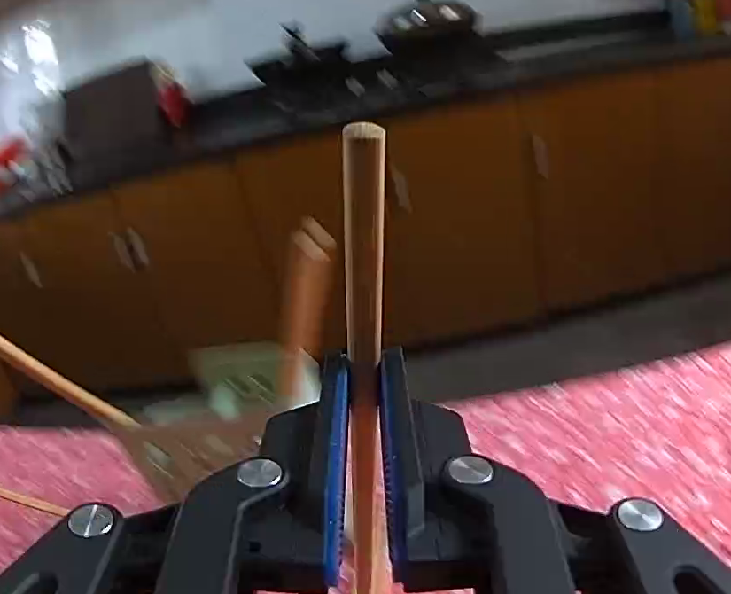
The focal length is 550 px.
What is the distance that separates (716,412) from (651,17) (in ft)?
6.153

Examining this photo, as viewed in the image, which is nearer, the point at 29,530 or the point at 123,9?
the point at 29,530

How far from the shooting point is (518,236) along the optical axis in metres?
1.481

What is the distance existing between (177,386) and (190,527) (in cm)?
179.5

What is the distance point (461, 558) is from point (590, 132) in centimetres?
147.9

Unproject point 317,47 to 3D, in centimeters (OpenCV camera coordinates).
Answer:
(-13.5, -69.1, 141.1)

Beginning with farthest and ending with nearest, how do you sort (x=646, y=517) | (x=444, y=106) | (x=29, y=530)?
(x=444, y=106) > (x=29, y=530) > (x=646, y=517)

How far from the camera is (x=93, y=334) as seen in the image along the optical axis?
1.650m

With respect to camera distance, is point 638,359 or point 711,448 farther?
point 638,359

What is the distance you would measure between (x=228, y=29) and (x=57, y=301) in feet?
3.672

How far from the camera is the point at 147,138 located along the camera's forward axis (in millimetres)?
1837

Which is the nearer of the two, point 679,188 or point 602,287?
point 679,188

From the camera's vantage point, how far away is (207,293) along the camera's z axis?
1568 millimetres

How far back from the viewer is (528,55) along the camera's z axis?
5.655ft

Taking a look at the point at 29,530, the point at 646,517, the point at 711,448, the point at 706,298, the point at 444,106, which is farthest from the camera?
the point at 706,298

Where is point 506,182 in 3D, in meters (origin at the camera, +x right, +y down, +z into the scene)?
(0.378, -0.302, 1.409)

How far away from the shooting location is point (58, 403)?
1769 millimetres

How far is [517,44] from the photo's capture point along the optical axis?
1.739m

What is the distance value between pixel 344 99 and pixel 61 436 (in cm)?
118.5

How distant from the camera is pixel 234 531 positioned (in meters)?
0.066

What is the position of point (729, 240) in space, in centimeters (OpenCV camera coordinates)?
(117.0, -14.5, 147.3)

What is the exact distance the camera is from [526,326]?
1.647 m

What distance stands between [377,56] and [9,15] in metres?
1.548
